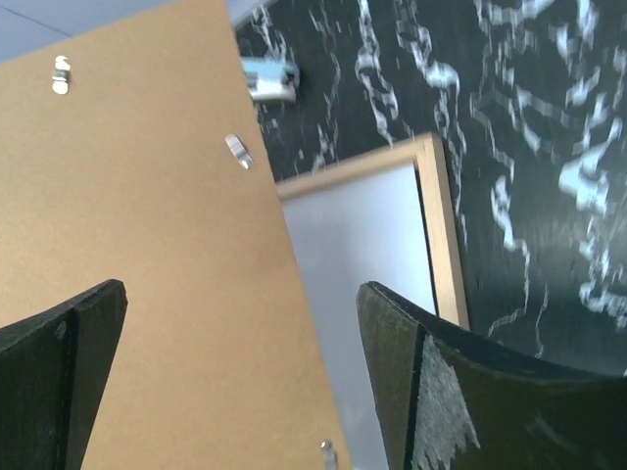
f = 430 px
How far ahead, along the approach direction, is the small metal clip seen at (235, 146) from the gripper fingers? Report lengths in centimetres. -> 13.1 cm more.
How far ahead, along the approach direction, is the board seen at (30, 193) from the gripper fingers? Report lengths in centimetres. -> 12.4 cm more.
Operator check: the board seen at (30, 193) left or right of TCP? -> The answer is left.
